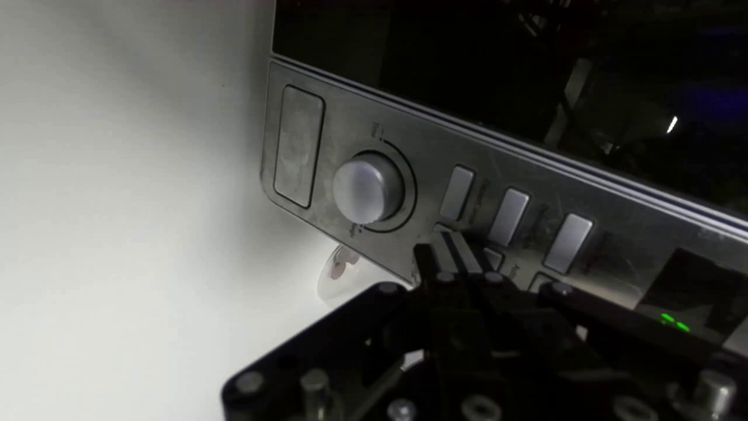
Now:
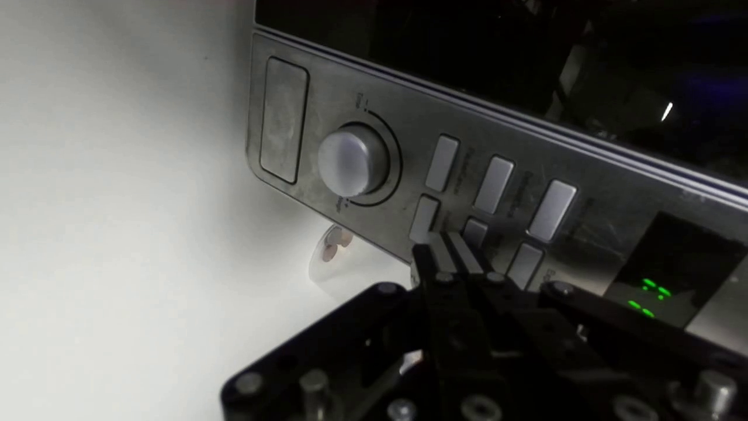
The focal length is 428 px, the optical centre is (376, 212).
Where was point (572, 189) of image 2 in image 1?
[589, 223]
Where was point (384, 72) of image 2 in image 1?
[400, 103]
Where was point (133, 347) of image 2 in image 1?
[145, 368]
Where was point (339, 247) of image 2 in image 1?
[347, 264]
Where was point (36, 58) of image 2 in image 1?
[62, 91]
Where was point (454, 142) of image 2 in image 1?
[470, 173]
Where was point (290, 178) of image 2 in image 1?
[304, 202]
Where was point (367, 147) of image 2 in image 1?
[383, 176]
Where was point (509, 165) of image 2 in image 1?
[525, 197]
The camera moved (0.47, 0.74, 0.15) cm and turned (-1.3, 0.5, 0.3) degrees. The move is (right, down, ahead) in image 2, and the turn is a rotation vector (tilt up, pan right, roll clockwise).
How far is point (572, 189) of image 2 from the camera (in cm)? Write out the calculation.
In image 1: (589, 223)
Lens distortion: small
Without the rotation = (589, 223) rotated by (1.3, -0.5, -0.3) degrees = (584, 212)
Parallax in y = 212 − 189 = 23 px
Pixels from centre = 212 − 212 = 0 px
Depth = (focal length × move down − pixels from centre × move ahead) / parallax = (428 × 0.74 − 0 × 0.15) / 23 = (316.72 − 0) / 23 = 316.72 / 23 = 13.8 cm
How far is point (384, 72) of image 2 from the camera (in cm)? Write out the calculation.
In image 1: (400, 103)
Lens distortion: small
Without the rotation = (400, 103) rotated by (1.3, -0.5, -0.3) degrees = (396, 93)
Parallax in y = 93 − 72 = 21 px
Pixels from centre = 93 − 212 = -119 px
Depth = (focal length × move down − pixels from centre × move ahead) / parallax = (428 × 0.74 − (-119) × 0.15) / 21 = (316.72 − (-17.85)) / 21 = 334.57 / 21 = 15.9 cm
